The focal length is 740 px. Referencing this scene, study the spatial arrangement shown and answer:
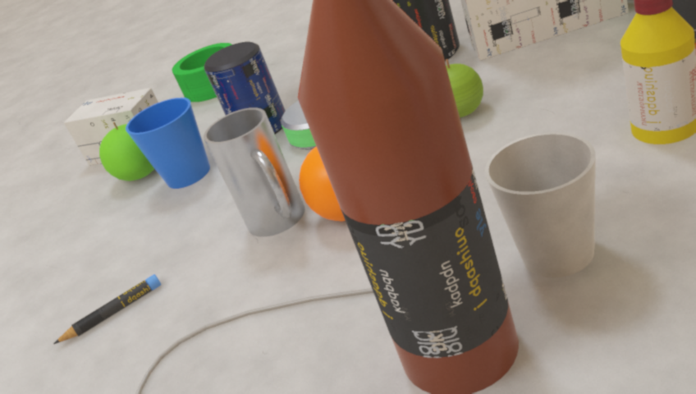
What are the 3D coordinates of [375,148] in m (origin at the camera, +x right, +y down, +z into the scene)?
(0.015, -0.027, 0.409)

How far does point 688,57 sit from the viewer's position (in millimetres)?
637

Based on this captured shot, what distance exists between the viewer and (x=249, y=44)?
36.43 inches

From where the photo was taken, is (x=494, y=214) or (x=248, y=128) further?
(x=248, y=128)

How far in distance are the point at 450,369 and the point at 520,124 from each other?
36.1cm

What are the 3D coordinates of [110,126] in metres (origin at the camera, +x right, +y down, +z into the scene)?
(-0.321, -0.095, 1.004)

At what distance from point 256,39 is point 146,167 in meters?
0.424

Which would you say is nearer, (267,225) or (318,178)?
(318,178)

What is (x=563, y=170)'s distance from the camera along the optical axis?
1.942 ft

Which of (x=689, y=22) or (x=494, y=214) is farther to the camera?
(x=689, y=22)

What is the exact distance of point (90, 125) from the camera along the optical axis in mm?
1011

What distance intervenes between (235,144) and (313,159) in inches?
2.95

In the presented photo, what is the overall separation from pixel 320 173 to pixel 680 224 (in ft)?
1.022

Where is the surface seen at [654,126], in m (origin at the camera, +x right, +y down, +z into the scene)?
(0.278, -0.064, 0.673)

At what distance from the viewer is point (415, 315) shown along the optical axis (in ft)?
1.574

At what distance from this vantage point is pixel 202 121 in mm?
1063

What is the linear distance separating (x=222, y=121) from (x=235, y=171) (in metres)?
0.063

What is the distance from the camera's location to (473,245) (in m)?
0.462

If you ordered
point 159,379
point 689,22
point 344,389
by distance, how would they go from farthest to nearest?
point 689,22 → point 159,379 → point 344,389

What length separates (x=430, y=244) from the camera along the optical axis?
1.462 feet

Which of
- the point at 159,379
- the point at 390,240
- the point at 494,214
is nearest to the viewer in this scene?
the point at 390,240

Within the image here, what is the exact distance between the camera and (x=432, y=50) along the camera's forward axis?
1.355 ft

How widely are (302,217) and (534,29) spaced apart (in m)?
0.393
